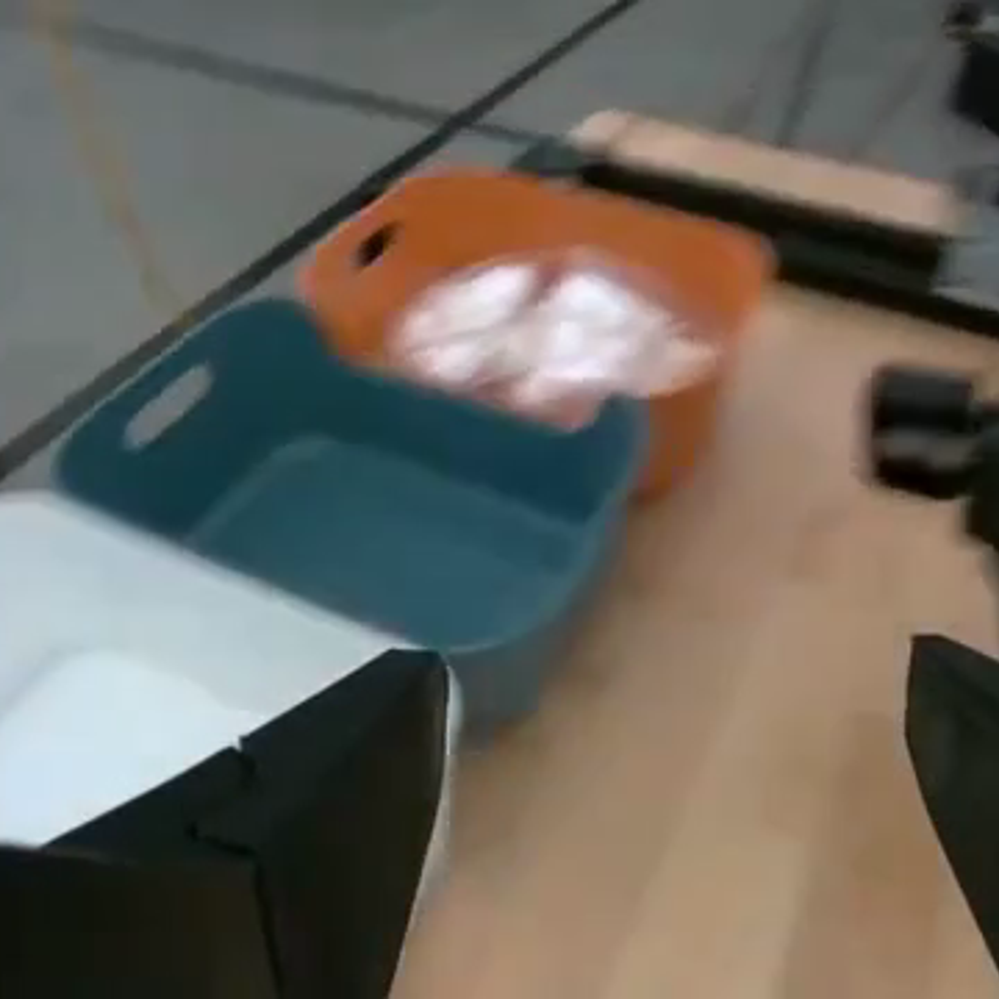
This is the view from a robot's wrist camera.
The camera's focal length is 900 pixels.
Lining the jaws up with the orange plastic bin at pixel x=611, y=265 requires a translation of 1 mm to the left and 17 mm up.
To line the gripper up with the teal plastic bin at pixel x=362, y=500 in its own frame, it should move 118 mm to the left and 85 mm down.
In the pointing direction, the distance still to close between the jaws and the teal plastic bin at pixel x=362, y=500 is 300 mm.
